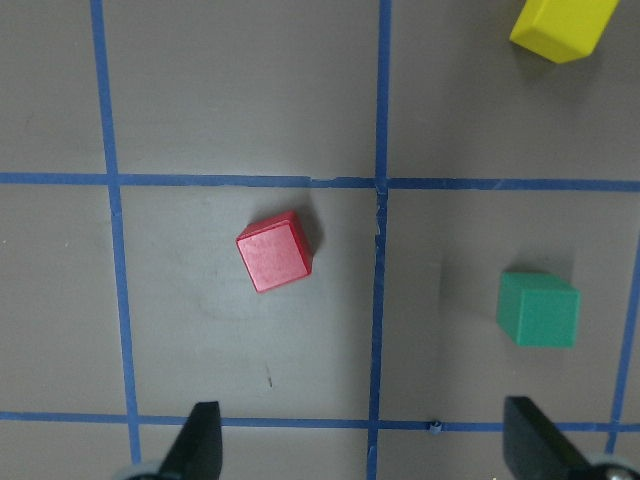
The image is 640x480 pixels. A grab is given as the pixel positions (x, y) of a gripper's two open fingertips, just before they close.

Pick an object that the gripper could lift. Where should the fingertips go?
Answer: [[240, 261], [315, 233]]

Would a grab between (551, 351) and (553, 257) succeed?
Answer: Yes

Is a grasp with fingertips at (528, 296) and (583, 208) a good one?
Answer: No

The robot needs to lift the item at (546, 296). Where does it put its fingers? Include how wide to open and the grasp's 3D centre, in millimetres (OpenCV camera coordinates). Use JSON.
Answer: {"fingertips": [[531, 351], [548, 258]], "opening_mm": 89, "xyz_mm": [191, 59, 410]}

